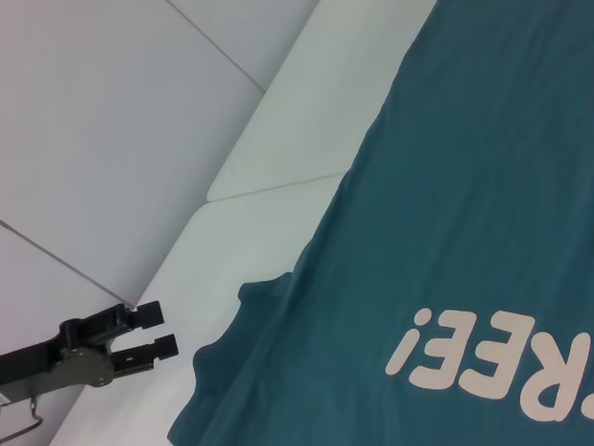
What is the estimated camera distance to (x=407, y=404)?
0.408 m

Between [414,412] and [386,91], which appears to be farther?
[386,91]

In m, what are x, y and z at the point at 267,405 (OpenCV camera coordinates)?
(-0.023, 0.140, 0.508)

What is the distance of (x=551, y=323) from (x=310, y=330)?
0.209 metres

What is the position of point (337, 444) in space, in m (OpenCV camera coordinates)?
(0.026, 0.144, 0.431)

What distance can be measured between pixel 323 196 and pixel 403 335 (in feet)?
0.784

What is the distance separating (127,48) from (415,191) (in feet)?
1.768

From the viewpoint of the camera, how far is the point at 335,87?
2.652 feet

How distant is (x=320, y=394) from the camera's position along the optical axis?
1.549ft

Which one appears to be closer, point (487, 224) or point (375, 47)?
point (487, 224)

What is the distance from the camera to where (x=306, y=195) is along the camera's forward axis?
2.258 ft

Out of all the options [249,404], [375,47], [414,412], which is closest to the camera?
[414,412]

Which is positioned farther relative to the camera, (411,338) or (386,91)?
(386,91)

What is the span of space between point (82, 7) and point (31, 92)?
13.8 cm

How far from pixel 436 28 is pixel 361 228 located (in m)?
0.249

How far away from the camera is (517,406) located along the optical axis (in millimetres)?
350

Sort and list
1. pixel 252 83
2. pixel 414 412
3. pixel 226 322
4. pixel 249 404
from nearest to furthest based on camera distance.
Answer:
pixel 414 412
pixel 249 404
pixel 226 322
pixel 252 83

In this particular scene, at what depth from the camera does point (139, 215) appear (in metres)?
0.907

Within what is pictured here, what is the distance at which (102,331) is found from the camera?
557 millimetres

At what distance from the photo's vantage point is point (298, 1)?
3.477 ft

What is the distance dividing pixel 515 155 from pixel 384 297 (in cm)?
13.9

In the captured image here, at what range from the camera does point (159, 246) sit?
92.3 cm

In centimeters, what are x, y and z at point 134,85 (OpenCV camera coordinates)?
(-22.4, -19.1, 90.9)
